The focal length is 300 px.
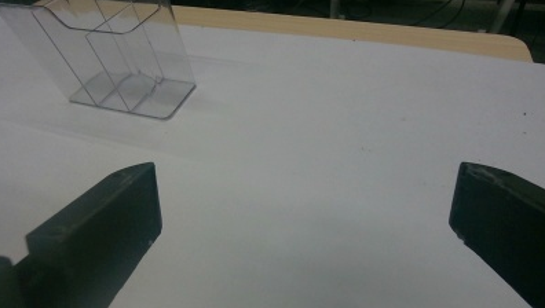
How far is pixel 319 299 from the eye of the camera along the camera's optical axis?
0.168 metres

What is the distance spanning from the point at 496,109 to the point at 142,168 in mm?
292

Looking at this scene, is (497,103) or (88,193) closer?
(88,193)

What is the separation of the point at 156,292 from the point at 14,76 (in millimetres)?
343

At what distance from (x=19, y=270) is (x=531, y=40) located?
1.963 meters

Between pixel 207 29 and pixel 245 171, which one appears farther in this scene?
pixel 207 29

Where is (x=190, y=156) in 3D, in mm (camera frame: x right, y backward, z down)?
(-67, -248, 2)

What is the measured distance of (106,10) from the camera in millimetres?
264

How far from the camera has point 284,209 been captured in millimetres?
208

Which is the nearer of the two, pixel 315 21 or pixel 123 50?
pixel 123 50

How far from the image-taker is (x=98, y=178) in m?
0.240

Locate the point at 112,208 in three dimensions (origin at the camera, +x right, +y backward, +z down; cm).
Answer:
(-3.5, -6.6, 1.2)

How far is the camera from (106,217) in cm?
6.4

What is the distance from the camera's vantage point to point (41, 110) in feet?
1.005

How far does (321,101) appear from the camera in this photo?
0.921 ft

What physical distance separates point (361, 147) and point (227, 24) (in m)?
0.312

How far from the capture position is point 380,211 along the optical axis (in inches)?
7.91
